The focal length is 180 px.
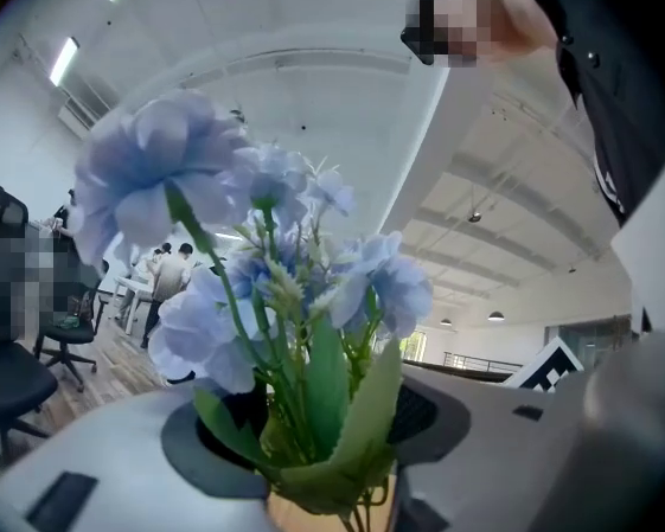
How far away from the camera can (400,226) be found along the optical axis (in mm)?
1713

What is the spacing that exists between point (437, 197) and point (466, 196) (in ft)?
1.75

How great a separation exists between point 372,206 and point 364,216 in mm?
445

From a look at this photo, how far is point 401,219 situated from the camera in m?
1.60

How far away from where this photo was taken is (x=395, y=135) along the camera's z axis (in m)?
2.21

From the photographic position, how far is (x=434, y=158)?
3.086 ft

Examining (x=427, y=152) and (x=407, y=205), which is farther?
(x=407, y=205)

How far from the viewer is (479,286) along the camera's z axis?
5.54 metres

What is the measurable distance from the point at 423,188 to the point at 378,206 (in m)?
2.79

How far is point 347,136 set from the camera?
2.40 meters

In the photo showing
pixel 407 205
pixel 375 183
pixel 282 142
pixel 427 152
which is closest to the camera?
pixel 427 152

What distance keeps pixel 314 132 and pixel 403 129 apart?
1290 mm

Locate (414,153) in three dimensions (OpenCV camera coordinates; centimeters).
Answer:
(53.4, -72.8, 101.9)

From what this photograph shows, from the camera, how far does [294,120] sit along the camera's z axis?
2.23 metres

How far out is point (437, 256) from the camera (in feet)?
16.58

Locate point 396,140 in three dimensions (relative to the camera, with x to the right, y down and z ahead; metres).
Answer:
(0.952, -1.833, 2.286)

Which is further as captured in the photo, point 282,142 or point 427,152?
point 282,142

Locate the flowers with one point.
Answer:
(259, 269)
